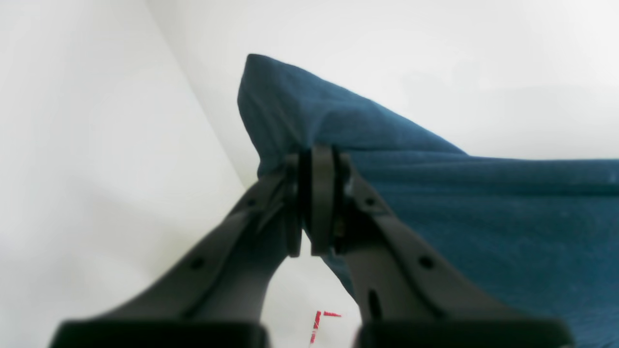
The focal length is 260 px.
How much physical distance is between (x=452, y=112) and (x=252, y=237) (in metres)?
0.59

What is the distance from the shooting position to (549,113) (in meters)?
0.52

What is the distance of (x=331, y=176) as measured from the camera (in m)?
0.10

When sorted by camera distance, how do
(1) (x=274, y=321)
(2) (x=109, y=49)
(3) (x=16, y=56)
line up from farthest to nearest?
(1) (x=274, y=321)
(2) (x=109, y=49)
(3) (x=16, y=56)

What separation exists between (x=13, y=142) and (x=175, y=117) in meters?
0.24

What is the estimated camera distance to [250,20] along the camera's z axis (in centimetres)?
51.8

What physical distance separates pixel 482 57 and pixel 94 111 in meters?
0.67

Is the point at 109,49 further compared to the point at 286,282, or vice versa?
the point at 286,282

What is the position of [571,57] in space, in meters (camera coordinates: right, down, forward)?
(0.472, -0.219, 0.473)

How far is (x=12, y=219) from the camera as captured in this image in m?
0.30

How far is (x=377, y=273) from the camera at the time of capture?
0.243 feet

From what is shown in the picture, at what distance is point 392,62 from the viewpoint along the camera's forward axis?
0.53 meters

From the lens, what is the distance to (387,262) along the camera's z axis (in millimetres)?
68

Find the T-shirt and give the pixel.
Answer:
(483,218)

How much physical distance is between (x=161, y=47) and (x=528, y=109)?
2.432 feet

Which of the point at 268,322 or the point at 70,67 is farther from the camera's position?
the point at 268,322

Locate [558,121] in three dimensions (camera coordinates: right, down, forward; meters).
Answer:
(0.497, -0.113, 0.528)

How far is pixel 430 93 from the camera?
54.1 centimetres
